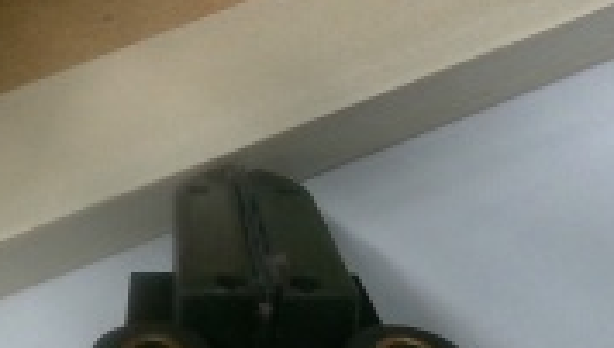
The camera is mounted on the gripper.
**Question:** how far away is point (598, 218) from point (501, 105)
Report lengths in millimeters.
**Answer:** Roughly 26 millimetres

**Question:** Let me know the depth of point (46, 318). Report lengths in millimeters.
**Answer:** Roughly 123 millimetres

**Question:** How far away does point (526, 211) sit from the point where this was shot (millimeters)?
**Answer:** Roughly 143 millimetres

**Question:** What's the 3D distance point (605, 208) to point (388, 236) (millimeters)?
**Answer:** Roughly 43 millimetres

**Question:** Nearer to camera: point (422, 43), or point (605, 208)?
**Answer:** Point (422, 43)

